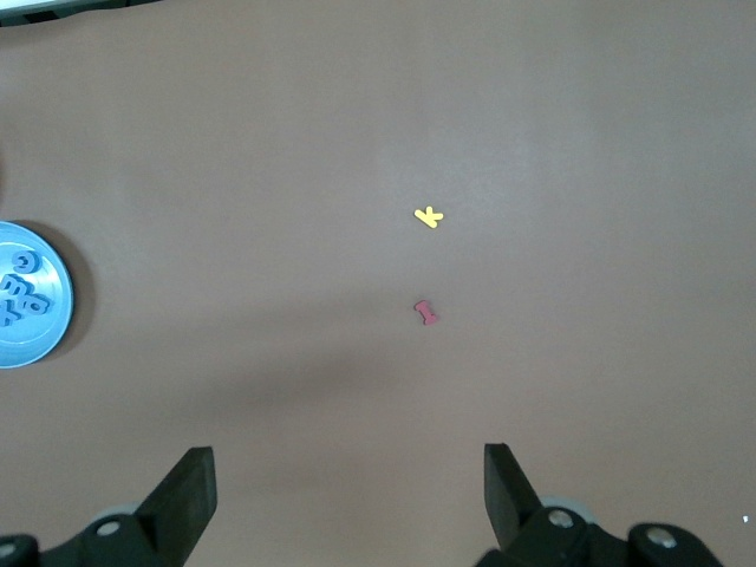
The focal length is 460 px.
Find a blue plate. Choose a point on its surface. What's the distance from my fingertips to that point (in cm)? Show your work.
Where the fingertips would meet: pixel (350, 451), depth ≈ 16.4 cm
Blue plate: pixel (36, 282), depth ≈ 61.6 cm
Forward = object depth - fingertip depth = 61.6 - 16.4 = 45.2 cm
Right of the fingertips ≈ -45.8 cm
Down from the fingertips ≈ -6.3 cm
Straight-line distance = sqrt(forward^2 + right^2 + down^2) = sqrt(45.2^2 + (-45.8)^2 + (-6.3)^2) = 64.7 cm
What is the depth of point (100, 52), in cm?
59.0
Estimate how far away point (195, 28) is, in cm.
58.3
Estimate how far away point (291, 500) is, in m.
0.644
